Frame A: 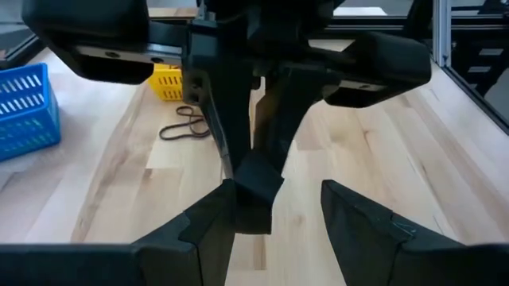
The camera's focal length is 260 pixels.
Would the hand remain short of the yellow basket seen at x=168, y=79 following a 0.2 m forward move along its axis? Yes
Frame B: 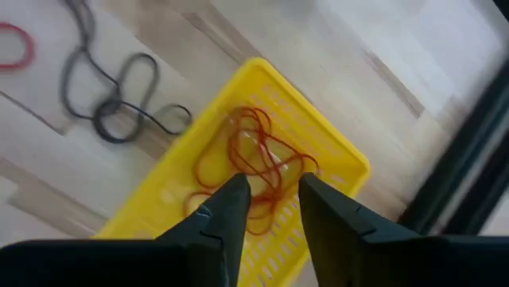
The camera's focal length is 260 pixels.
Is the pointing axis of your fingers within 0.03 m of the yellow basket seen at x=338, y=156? No
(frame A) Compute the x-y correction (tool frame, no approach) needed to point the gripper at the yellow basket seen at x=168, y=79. 0.127 m to the left and 0.021 m up
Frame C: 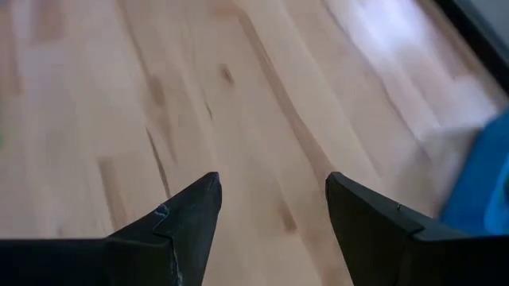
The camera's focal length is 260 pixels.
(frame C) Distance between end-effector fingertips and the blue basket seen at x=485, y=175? Approximately 0.191 m
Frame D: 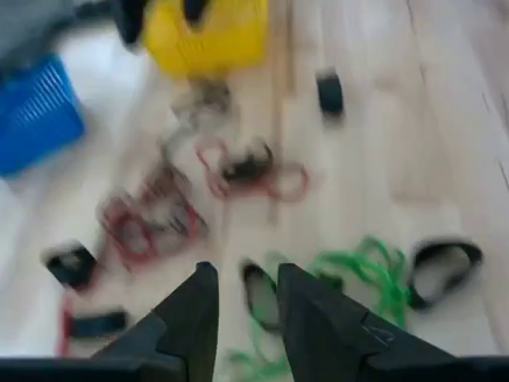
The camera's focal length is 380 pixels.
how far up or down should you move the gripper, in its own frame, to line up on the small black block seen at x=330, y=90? 0.043 m up
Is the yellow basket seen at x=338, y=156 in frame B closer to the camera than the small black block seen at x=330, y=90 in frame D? Yes
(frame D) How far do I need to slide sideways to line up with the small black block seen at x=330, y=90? 0.097 m to the right
